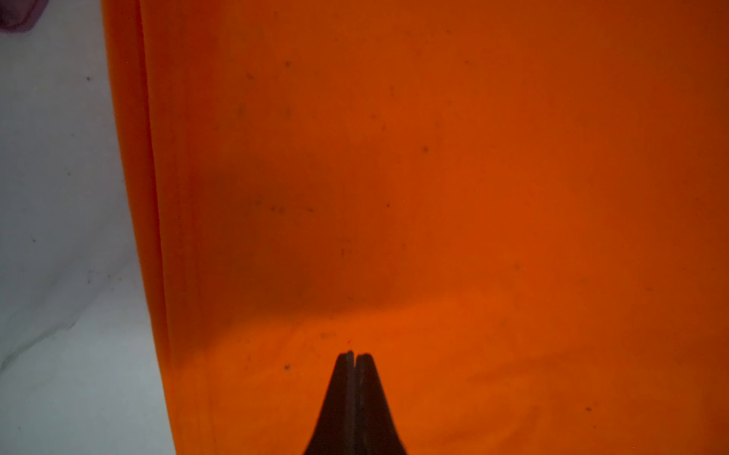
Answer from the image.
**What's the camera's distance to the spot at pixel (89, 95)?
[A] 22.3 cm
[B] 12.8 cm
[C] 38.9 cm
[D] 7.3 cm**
B

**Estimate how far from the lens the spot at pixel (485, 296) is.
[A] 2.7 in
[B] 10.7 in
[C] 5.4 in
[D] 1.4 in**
C

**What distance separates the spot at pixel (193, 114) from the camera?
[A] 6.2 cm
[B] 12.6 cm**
B

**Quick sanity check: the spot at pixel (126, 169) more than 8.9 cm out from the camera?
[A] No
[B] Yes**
B

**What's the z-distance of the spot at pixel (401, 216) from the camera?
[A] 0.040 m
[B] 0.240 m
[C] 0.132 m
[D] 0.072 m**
C

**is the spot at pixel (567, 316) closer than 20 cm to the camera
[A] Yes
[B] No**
A

